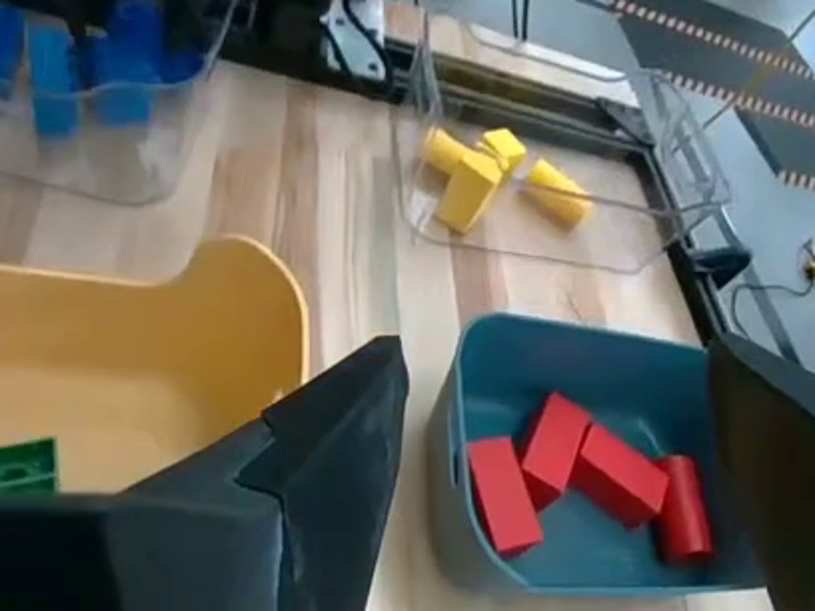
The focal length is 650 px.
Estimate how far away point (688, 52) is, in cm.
321.5
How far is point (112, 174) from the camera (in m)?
0.416
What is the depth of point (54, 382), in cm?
32.2
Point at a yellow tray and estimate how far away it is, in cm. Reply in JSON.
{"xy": [2, 354], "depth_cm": 31.2}
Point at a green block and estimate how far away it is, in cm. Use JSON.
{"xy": [10, 470], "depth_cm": 27.8}
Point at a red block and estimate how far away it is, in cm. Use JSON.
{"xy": [504, 504], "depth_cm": 35.2}
